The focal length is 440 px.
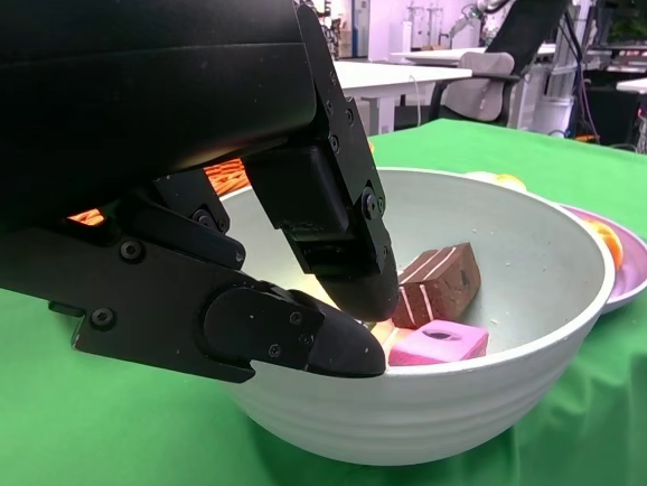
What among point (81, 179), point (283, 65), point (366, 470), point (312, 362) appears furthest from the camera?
point (366, 470)

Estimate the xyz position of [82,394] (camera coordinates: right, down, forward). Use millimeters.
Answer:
(-139, 87, 248)

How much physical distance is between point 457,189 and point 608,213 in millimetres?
263

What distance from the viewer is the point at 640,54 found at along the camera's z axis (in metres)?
2.940

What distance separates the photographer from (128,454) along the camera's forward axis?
212 mm

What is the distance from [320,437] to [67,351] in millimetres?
218

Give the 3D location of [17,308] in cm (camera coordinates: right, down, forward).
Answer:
(-23.2, 5.0, 32.6)

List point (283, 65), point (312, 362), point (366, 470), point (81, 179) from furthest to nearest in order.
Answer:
point (366, 470) > point (312, 362) > point (283, 65) > point (81, 179)

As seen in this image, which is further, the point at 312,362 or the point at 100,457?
the point at 100,457

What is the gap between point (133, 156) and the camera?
0.064 m

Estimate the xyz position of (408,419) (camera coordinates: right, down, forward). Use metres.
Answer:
(0.026, 0.055, 0.134)

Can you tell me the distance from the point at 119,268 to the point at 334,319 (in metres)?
0.054

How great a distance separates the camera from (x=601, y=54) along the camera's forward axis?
283.7 centimetres

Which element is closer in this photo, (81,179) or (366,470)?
(81,179)

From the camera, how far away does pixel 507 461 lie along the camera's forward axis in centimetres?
20.2

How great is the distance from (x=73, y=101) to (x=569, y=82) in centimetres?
287.3

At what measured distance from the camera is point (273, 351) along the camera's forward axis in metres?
0.102

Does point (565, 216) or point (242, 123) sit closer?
point (242, 123)

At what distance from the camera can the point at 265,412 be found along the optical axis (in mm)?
144

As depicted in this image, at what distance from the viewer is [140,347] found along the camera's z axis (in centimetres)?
8.5

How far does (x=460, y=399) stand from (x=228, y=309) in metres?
0.079

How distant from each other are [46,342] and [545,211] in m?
0.323

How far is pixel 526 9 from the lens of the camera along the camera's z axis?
198.1 centimetres
